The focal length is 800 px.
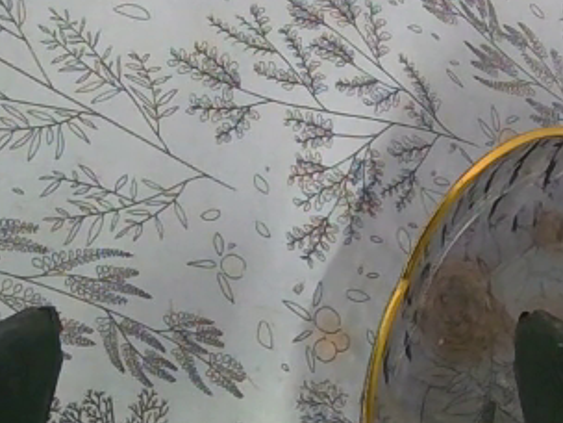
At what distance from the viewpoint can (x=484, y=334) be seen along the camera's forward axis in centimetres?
28.4

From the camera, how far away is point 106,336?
0.235 meters

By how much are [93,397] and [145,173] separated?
0.069 metres

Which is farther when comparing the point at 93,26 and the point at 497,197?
the point at 497,197

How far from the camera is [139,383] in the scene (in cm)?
23.6

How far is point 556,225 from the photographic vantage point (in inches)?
12.13

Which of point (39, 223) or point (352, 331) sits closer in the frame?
point (39, 223)

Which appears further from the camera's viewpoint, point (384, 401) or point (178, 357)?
point (384, 401)

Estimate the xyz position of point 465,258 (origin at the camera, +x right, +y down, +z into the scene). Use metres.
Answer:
(0.067, 0.017, 0.289)

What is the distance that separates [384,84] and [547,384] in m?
0.178

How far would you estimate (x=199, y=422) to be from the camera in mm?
240

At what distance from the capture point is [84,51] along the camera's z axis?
0.250 m

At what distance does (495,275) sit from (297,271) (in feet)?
0.259

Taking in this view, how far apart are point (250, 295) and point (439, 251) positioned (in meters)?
0.073

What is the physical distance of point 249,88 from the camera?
270mm

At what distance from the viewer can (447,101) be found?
301 millimetres

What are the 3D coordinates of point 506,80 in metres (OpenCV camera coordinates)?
(0.089, -0.052, 0.314)

